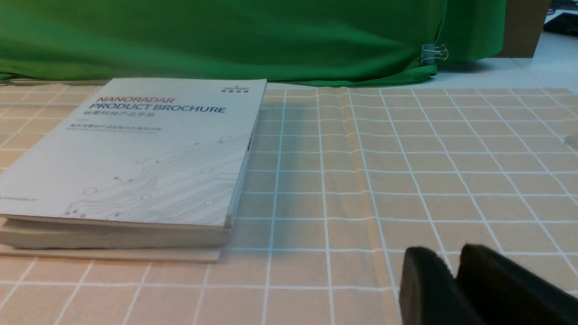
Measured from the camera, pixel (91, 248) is 0.304 meters away.
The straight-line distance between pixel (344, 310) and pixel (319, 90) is 0.353 meters.
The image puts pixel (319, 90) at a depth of 0.558 meters.
